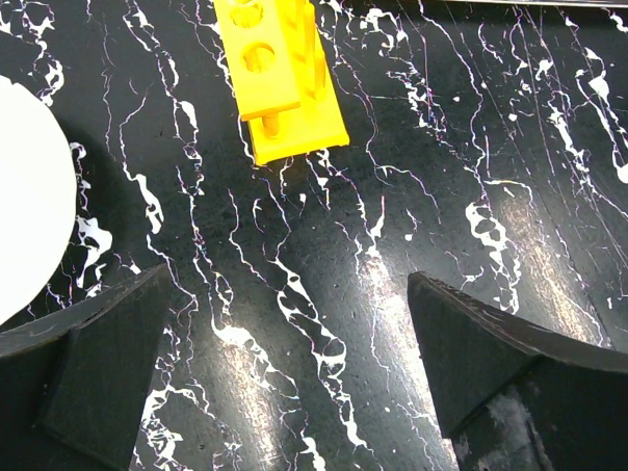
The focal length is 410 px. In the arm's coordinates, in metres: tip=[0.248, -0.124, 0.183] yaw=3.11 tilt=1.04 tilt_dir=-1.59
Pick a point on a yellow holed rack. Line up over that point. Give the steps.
Yellow holed rack: at (276, 55)
Spot straight below the gripper: (298, 287)
Gap right in the image ≈ -0.013 m
Gap up in the image ≈ 0.141 m
Image right, in the arm's axes = (cos(yaw), sin(yaw)) = (cos(3.11), sin(3.11)) = (-1.000, 0.032)
Image up, in the arm's axes = (-sin(yaw), cos(yaw)) = (-0.032, -1.000)
Move = gap right · image right + gap up · image up = -0.013 · (-1.000, 0.032) + 0.141 · (-0.032, -1.000) = (0.008, -0.141) m
Target = tip + move = (0.248, -0.124) + (0.008, -0.141) = (0.256, -0.265) m
Distance to move = √(0.008² + (-0.141)²) = 0.141 m
Lined up before moving (within 0.02 m)? 0.141 ≥ 0.02, so no
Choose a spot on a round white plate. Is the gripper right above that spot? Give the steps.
Round white plate: at (19, 175)
Spot straight below the gripper: (298, 287)
Gap right in the image ≈ -0.227 m
Gap up in the image ≈ 0.088 m
Image right, in the arm's axes = (cos(yaw), sin(yaw)) = (cos(3.11), sin(3.11)) = (-1.000, 0.032)
Image up, in the arm's axes = (-sin(yaw), cos(yaw)) = (-0.032, -1.000)
Move = gap right · image right + gap up · image up = -0.227 · (-1.000, 0.032) + 0.088 · (-0.032, -1.000) = (0.224, -0.095) m
Target = tip + move = (0.248, -0.124) + (0.224, -0.095) = (0.472, -0.219) m
Distance to move = √(0.224² + (-0.095)²) = 0.243 m
Lined up (within 0.02 m)? 0.243 ≥ 0.02, so no
